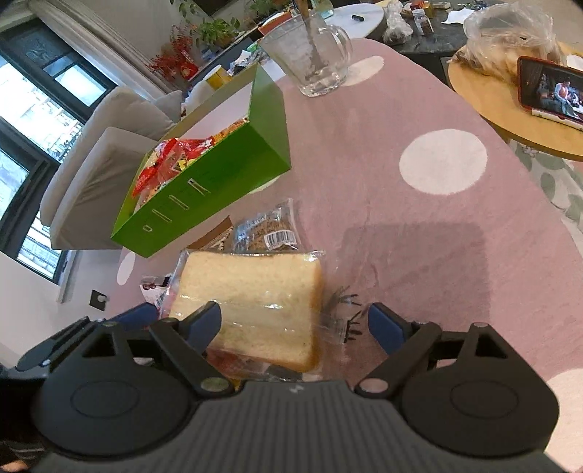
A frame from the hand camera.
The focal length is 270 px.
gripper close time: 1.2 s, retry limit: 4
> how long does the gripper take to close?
1.2 s
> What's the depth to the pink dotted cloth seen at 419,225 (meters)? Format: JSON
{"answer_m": 0.166}
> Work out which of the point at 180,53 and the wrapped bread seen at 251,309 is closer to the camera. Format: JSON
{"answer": "wrapped bread seen at 251,309"}
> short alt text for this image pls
Robot gripper at a cluttered dining table
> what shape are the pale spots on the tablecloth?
Round
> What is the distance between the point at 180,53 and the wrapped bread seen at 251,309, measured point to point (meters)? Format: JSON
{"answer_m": 2.679}
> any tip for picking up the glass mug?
Grip it gently and keep it upright, since glass can break and there's something standing in it.
